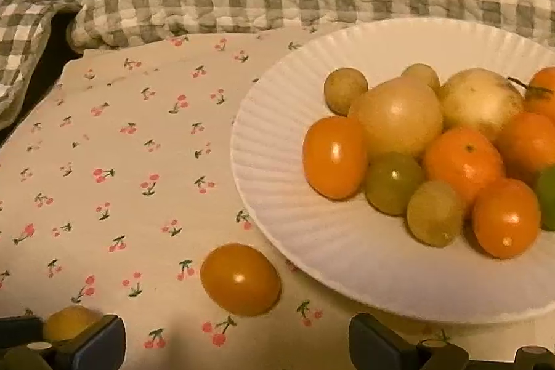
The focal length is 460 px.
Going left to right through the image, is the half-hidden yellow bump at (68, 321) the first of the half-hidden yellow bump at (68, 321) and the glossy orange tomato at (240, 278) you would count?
Yes.

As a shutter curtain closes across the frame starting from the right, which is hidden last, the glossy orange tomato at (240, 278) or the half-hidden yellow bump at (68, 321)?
The half-hidden yellow bump.

